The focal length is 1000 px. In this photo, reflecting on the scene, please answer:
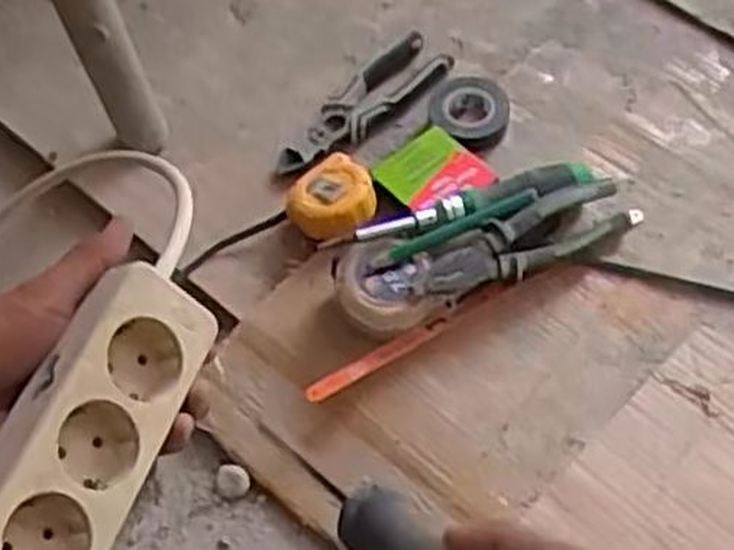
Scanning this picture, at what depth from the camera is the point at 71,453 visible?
0.44 meters

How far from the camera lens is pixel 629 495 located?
67.3cm

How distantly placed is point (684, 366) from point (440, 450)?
0.19m

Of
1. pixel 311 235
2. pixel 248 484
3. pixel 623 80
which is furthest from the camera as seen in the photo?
pixel 623 80

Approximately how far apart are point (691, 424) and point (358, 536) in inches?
16.57

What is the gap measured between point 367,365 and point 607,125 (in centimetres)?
31.5

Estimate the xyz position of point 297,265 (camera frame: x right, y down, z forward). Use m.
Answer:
(-0.054, -0.007, 0.774)

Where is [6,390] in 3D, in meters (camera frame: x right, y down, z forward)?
(-0.157, 0.050, 0.436)

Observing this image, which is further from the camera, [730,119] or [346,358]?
[730,119]

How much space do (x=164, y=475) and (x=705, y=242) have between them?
45.4cm

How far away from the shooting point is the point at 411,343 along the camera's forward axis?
2.339 ft

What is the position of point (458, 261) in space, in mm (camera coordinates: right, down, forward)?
(66, -10, 716)

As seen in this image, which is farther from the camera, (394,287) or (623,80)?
(623,80)

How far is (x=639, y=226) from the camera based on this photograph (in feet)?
2.57

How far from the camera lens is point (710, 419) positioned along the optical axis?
697 mm

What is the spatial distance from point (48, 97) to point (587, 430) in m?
0.53

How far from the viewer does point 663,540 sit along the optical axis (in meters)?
0.66

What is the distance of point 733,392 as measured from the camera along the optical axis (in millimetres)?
707

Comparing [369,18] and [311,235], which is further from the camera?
[369,18]

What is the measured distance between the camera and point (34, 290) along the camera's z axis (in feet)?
1.46

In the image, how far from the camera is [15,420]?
427 mm

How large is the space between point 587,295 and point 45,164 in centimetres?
45.3

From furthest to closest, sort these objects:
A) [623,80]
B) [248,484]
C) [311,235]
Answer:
[623,80]
[311,235]
[248,484]
